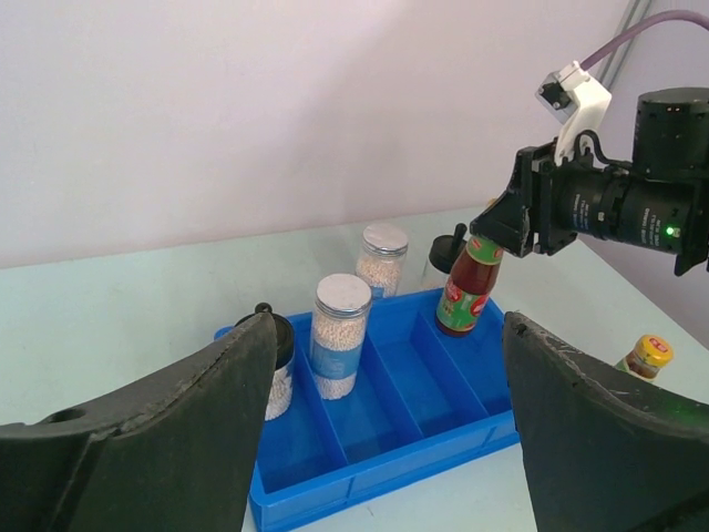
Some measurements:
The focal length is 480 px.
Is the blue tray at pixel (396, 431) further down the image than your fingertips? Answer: yes
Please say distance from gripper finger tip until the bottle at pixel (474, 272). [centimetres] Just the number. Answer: 38.7
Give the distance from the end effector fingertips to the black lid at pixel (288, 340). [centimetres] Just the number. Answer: 34.9
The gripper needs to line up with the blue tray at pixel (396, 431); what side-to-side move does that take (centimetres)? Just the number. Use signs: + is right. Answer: +0.5
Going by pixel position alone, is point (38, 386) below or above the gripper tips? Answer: below
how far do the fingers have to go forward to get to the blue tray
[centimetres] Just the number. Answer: 11.9
